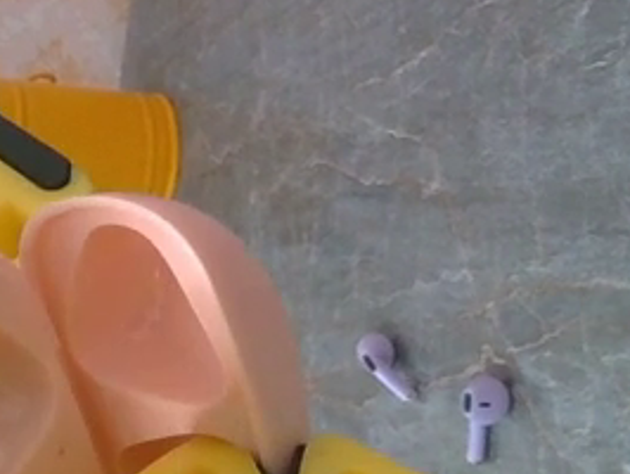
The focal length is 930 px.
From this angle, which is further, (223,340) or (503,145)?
(503,145)

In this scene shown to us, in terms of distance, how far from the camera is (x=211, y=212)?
529 mm

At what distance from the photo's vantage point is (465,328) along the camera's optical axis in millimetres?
336

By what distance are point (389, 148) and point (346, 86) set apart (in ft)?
0.149

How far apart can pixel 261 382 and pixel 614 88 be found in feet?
0.732

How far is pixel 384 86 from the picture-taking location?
384 mm

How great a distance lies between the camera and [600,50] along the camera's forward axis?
284mm

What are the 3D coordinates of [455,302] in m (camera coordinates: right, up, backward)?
(0.051, -0.023, -0.341)

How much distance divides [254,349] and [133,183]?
48.9 cm

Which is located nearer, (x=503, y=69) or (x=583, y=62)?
(x=583, y=62)

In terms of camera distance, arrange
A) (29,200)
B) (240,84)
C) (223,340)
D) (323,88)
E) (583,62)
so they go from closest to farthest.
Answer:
(223,340), (29,200), (583,62), (323,88), (240,84)

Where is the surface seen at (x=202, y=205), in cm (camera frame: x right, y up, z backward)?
(-6.6, 1.9, -54.4)

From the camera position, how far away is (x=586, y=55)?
0.288 metres

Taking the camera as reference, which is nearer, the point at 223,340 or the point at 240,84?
the point at 223,340

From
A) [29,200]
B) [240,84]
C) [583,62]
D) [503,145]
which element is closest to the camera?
[29,200]

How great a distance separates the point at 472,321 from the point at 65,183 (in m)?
0.224

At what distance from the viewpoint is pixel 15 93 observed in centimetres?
53.4

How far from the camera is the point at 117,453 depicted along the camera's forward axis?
9.2 cm

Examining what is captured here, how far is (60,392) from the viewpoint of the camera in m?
0.085

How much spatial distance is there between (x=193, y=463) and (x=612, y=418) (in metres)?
0.218

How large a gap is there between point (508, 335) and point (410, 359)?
2.18 inches

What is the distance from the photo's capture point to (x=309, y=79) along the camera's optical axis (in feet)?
1.441

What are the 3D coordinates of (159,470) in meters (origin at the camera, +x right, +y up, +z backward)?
(-0.014, -0.020, -0.084)
